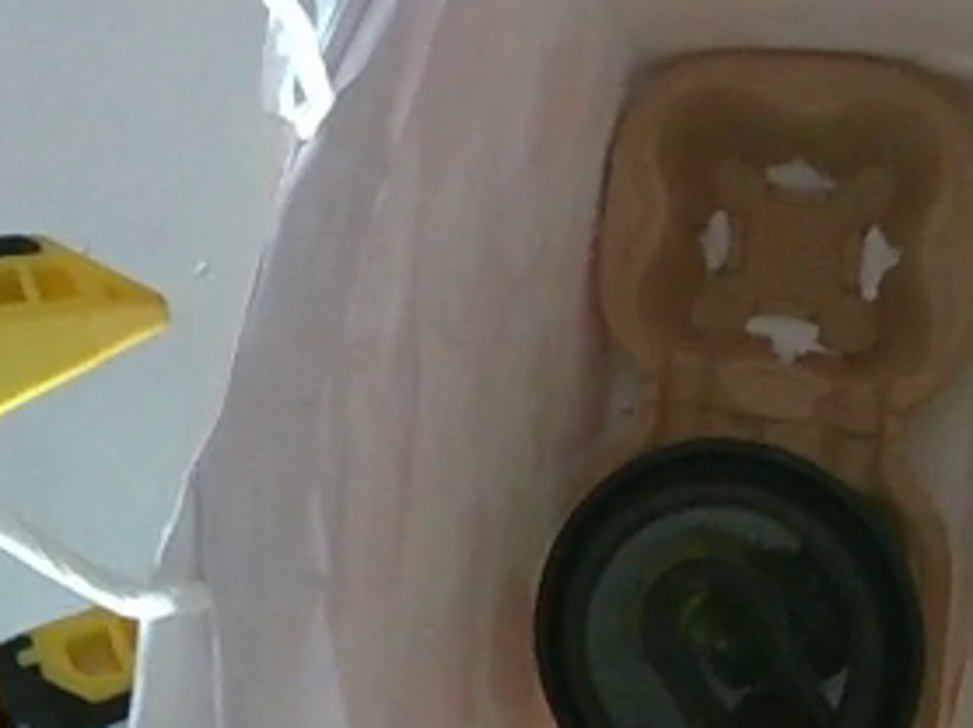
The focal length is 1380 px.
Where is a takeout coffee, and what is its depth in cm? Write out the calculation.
Pixel: (736, 628)
Endpoints: (541, 668), (918, 614)
Span in the image = √((918 - 541)² + (668 - 614)²) = 381 px
Real span ≈ 8.6 cm
Depth = focal length × real span / span in the image = 1380 × 8.6 / 381 = 31.1 cm
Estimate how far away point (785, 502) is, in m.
0.31
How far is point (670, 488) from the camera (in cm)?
31.8
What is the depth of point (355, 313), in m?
0.25
